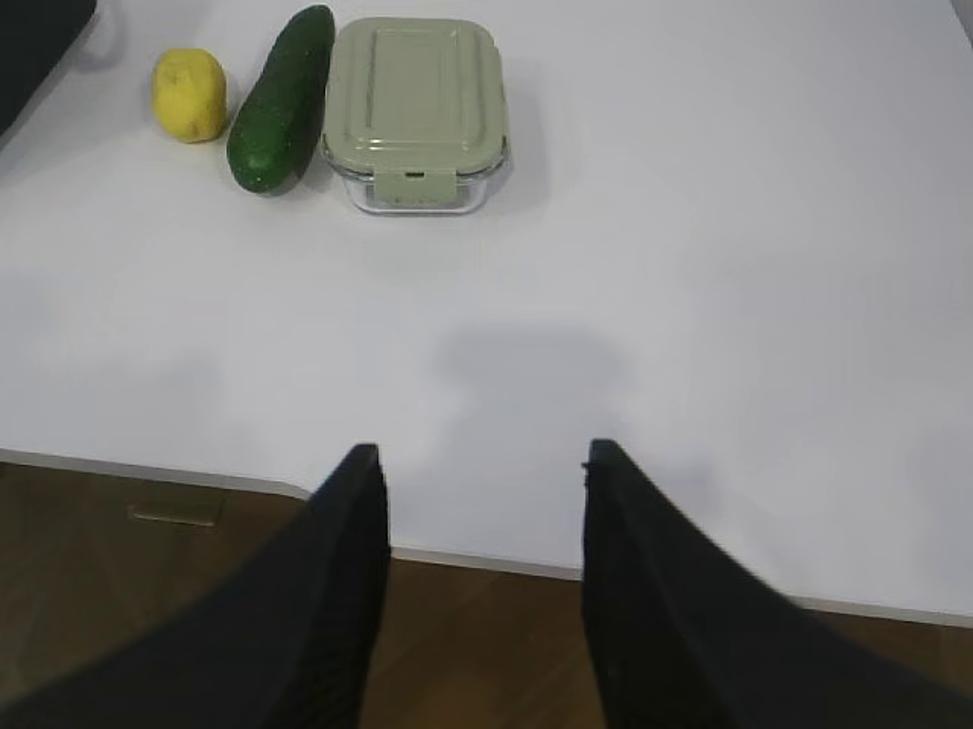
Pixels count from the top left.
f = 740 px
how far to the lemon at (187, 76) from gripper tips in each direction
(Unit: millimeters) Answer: To get to the lemon at (187, 76): 172 millimetres left, 28 millimetres up and 388 millimetres forward.
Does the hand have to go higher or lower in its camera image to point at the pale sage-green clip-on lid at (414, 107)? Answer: Up from the camera's view.
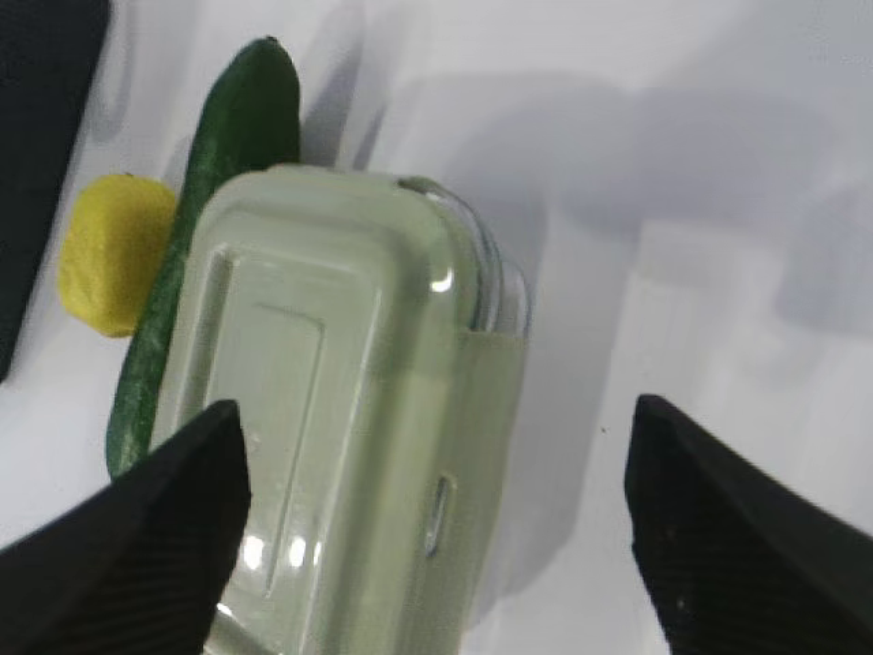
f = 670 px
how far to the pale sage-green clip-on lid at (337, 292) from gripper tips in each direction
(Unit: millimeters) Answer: To get to the pale sage-green clip-on lid at (337, 292): 21 millimetres left, 11 millimetres up and 43 millimetres forward.
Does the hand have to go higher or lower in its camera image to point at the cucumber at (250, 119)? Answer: Up from the camera's view.
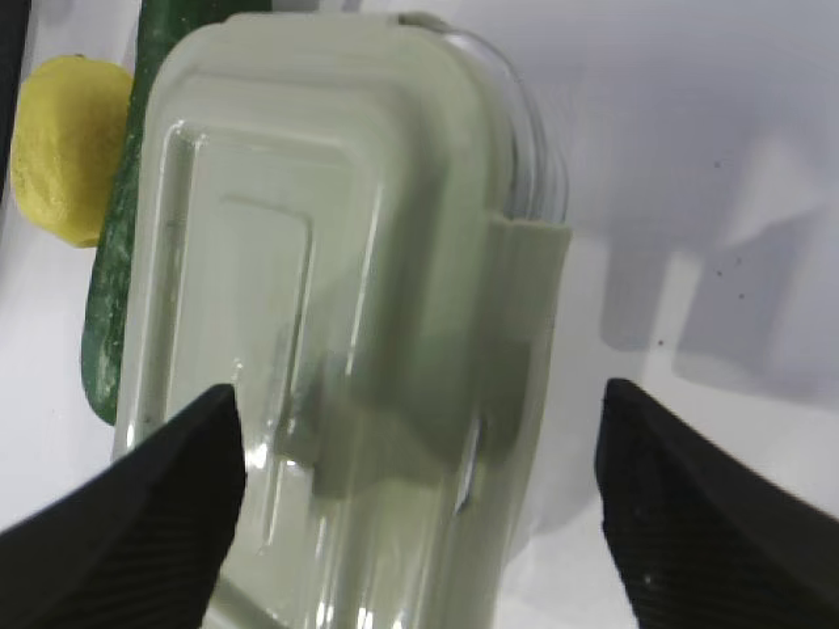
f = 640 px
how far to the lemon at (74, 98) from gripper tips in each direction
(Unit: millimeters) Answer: To get to the lemon at (74, 98): 117 millimetres left, 40 millimetres up and 138 millimetres forward.
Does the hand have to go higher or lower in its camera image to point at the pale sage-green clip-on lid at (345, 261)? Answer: Up from the camera's view.
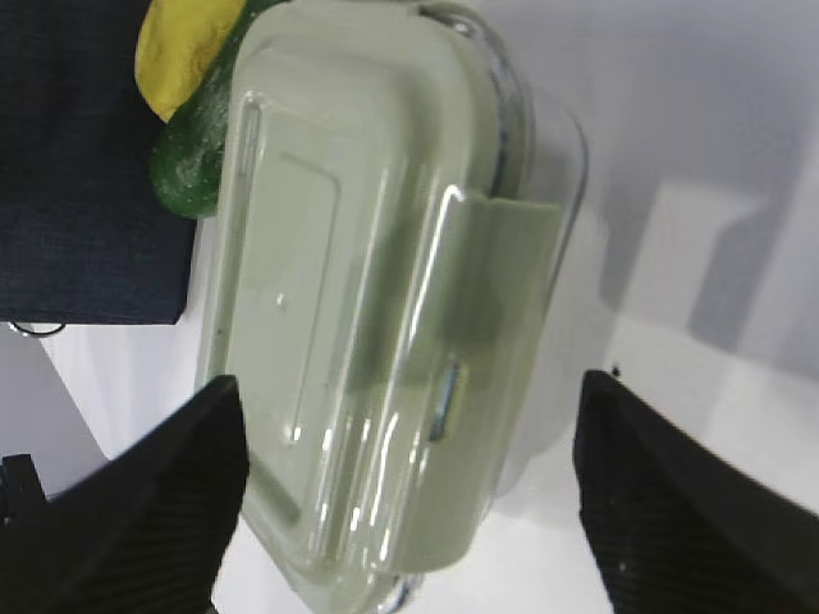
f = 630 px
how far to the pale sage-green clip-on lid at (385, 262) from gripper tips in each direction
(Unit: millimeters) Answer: To get to the pale sage-green clip-on lid at (385, 262): 4 millimetres left, 25 millimetres up and 16 millimetres forward.
